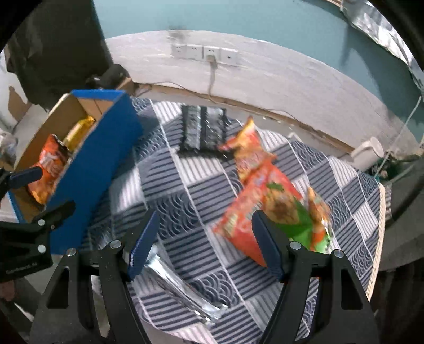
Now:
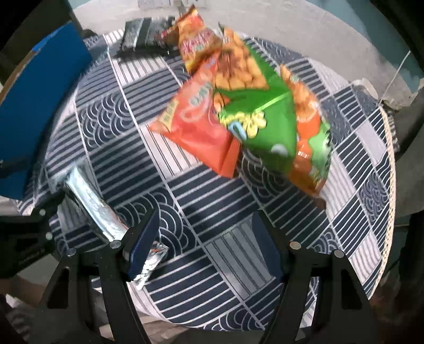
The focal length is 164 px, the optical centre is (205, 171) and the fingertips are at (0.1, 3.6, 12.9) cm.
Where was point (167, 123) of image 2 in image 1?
[230, 231]
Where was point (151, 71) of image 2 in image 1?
[210, 174]
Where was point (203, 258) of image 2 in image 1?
[244, 310]
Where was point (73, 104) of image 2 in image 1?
[139, 191]
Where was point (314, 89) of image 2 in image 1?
[328, 189]
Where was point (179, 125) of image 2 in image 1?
[237, 233]
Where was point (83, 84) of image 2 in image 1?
[147, 172]
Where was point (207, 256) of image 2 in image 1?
[246, 308]
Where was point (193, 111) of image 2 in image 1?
[248, 223]
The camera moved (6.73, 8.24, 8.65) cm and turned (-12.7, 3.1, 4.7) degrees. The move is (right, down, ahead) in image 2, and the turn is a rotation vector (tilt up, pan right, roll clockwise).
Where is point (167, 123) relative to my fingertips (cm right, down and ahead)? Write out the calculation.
Same point in image 1: (230, 231)
Lens distortion: too large to triangulate
Depth: about 15.8 cm
Right of the camera: about -3.8 cm
Down from the camera: about -4.9 cm
From the fingertips = (right, down, depth) - fingertips = (-3.8, -4.9, 15.8) - (0.1, 3.6, 12.9) = (-3.9, -8.5, 2.9) cm
Would closing now pinch that exact spot? no
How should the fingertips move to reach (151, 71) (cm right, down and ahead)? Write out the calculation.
Same point in image 1: (210, 174)
Lens distortion: too large to triangulate
Depth: about 18.9 cm
Right of the camera: about -7.5 cm
Down from the camera: about -13.9 cm
From the fingertips = (right, down, depth) - fingertips = (-7.5, -13.9, 18.9) - (0.1, 3.6, 12.9) = (-7.6, -17.5, 6.0) cm
Would closing now pinch that exact spot? no
